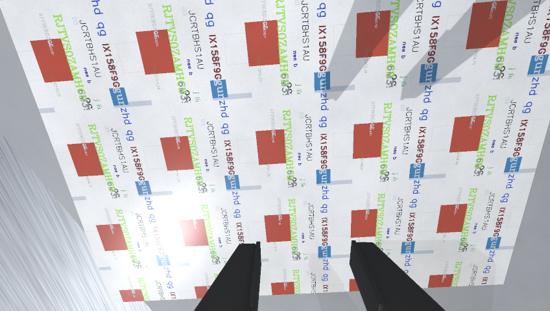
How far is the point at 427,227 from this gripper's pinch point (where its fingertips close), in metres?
0.119

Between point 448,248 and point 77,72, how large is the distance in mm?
260

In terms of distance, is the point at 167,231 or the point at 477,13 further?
the point at 167,231

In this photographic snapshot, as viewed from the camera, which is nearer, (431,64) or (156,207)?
(431,64)

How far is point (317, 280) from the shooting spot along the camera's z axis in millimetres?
187

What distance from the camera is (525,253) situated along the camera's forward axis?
17.7 centimetres

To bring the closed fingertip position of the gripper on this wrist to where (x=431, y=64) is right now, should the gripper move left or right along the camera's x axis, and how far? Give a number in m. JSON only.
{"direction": "right", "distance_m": 0.074}

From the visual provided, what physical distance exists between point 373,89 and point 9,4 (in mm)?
197

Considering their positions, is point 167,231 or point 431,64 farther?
point 167,231

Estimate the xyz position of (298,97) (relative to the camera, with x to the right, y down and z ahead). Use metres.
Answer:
(0.014, -0.033, 0.143)

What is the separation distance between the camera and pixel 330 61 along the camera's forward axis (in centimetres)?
13.7

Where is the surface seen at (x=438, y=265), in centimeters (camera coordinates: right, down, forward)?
(11.8, 8.0, 18.1)

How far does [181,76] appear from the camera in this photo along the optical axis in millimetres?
140

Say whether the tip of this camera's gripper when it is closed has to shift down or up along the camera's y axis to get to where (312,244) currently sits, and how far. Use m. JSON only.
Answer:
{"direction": "down", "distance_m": 0.025}

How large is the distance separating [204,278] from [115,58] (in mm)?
157

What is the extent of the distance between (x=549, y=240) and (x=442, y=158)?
105mm

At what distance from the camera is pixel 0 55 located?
13.8 centimetres

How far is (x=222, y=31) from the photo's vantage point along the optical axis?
0.435 feet

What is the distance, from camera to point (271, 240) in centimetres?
17.5

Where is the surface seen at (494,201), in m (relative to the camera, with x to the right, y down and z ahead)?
(0.143, 0.030, 0.163)

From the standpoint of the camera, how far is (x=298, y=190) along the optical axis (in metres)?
0.162

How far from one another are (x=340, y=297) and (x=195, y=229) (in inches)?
4.77

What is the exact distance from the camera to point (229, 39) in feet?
0.439

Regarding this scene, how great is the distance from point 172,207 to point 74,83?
91mm

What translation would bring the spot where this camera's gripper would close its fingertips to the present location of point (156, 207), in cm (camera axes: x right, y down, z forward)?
(-9.1, -0.2, 7.2)
